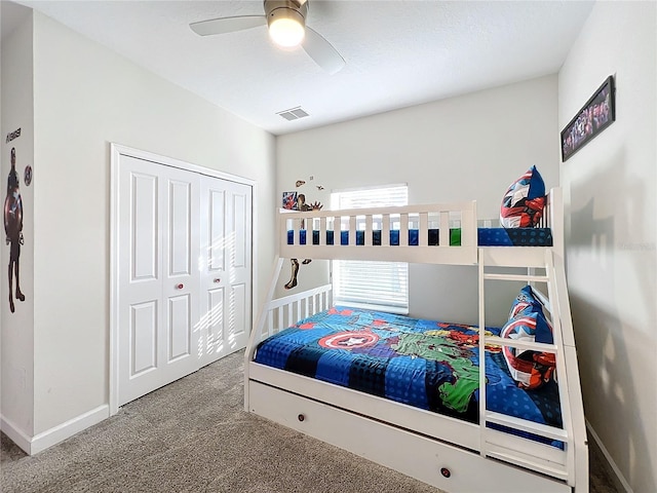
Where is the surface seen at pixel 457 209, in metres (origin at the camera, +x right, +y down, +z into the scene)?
(0.76, -0.22, 1.70)

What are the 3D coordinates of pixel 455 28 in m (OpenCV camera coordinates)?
(0.85, -1.46, 1.94)

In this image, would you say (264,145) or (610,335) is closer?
(610,335)

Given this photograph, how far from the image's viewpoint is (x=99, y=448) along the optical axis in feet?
6.06

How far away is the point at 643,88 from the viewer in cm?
131

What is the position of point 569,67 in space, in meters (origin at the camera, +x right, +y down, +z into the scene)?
(1.84, -1.37, 2.21)

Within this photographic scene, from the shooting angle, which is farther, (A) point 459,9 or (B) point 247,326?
(B) point 247,326

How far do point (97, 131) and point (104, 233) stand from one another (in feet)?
2.44

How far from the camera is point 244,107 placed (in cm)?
310

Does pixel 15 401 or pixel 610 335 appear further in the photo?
pixel 15 401

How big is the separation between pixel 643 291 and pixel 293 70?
2.65 metres

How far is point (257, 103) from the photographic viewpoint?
9.85 ft

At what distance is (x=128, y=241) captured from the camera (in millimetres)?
2357

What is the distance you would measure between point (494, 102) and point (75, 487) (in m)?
4.07

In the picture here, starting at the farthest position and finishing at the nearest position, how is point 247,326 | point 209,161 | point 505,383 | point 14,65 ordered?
point 247,326
point 209,161
point 14,65
point 505,383

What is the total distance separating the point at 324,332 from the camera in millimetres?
2436

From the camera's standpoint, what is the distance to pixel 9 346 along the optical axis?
2010 mm

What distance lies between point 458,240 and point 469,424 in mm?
969

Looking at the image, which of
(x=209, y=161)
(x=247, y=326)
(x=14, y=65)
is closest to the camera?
(x=14, y=65)

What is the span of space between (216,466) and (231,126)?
3092mm

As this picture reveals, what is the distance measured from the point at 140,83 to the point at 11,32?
74 centimetres

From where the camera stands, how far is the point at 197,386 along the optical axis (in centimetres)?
262

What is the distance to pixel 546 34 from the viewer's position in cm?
200
